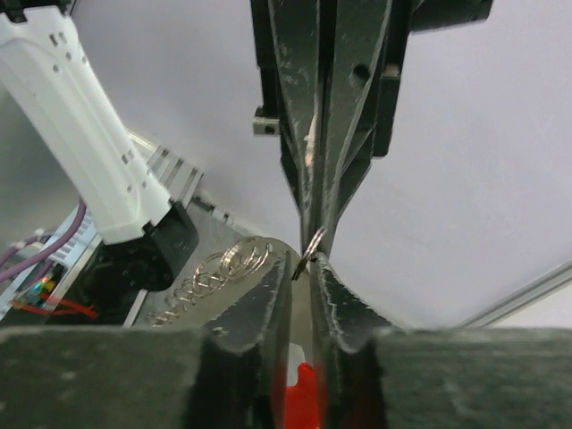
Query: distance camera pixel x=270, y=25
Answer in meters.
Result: 0.174 meters
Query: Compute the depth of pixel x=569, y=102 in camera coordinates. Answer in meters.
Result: 0.582 meters
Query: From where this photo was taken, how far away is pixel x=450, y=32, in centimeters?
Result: 54.0 centimeters
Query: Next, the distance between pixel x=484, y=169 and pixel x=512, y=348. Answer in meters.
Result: 0.723 meters
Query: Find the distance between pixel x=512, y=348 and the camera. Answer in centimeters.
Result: 3.1 centimeters
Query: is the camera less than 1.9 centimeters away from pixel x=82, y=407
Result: no
